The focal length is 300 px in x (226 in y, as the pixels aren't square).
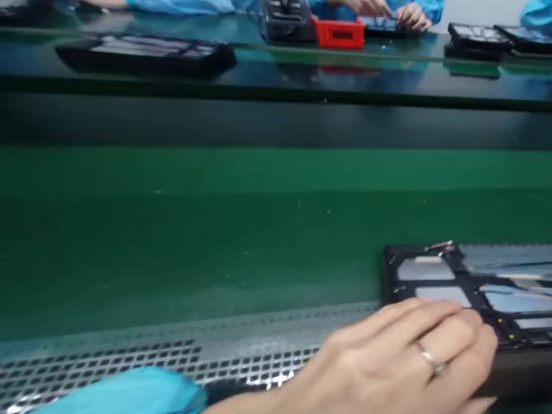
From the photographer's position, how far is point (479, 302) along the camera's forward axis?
0.151 meters

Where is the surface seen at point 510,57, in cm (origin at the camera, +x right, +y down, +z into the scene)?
(65.4, -60.0, 69.6)

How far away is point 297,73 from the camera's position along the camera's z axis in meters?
0.920

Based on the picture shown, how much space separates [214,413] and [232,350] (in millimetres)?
105

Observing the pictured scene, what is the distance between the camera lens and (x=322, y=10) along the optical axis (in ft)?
3.187

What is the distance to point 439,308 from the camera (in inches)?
5.24

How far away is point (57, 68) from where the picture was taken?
30.74 inches

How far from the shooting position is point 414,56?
78.1 centimetres

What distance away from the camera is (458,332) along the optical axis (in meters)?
0.104

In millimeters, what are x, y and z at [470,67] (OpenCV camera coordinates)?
(531, -546, 731)

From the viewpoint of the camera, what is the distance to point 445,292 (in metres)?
0.171

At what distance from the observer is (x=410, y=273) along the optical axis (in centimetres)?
20.4

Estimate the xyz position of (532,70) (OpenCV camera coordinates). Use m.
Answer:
(0.709, -0.543, 0.663)

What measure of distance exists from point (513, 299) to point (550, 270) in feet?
0.223
